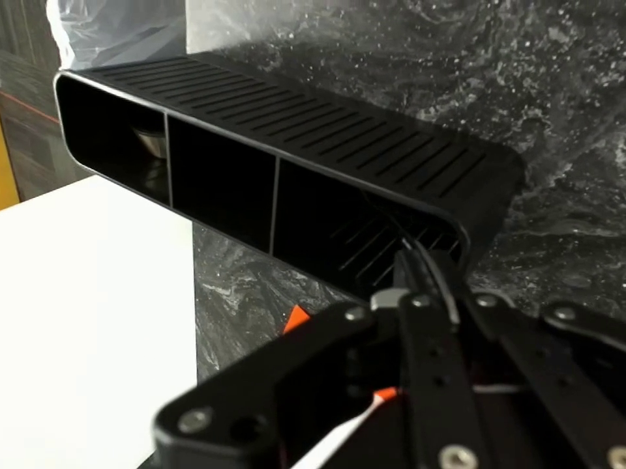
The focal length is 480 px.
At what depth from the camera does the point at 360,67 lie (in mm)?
300

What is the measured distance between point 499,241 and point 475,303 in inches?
7.17

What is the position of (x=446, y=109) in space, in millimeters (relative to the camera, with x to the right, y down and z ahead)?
(79, -74, 280)

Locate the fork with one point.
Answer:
(428,260)

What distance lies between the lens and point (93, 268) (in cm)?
85.3

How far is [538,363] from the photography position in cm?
9.4

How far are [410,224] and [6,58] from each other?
2.596 meters

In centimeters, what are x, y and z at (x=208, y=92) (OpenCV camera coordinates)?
(-6.1, -8.4, 28.7)

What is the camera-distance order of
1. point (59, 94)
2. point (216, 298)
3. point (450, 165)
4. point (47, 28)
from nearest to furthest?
1. point (450, 165)
2. point (59, 94)
3. point (216, 298)
4. point (47, 28)

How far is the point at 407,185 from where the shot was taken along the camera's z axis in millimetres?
205

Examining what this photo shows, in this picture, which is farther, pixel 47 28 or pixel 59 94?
pixel 47 28

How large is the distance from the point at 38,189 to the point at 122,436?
2.504 metres

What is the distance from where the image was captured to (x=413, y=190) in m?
0.201

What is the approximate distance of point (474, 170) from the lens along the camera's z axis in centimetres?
22.9

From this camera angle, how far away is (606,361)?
0.352 feet

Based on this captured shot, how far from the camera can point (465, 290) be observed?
0.453 feet

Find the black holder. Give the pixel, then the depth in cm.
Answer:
(337, 147), 23.4 cm

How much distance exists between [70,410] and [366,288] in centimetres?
56.7

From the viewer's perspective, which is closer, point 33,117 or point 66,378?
point 66,378
